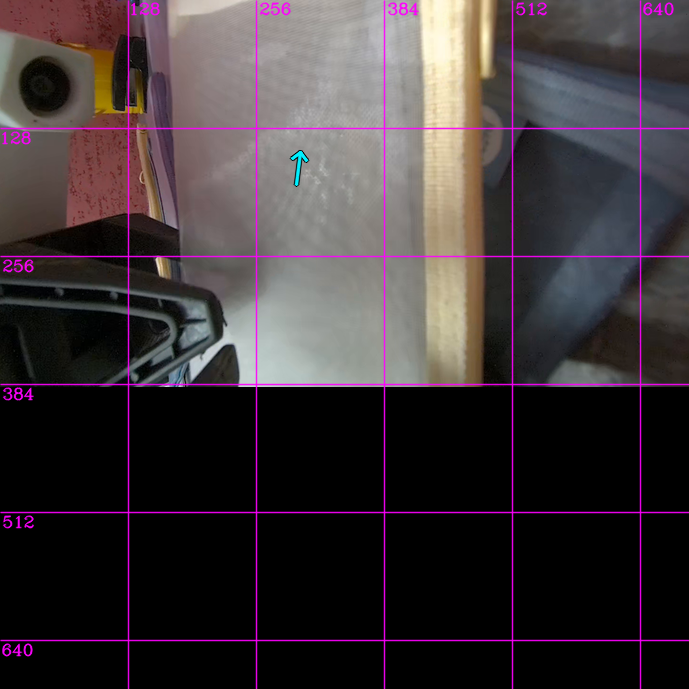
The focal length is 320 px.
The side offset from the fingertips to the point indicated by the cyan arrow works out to 1.4 cm left.
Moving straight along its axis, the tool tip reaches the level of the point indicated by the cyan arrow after 3.8 cm.
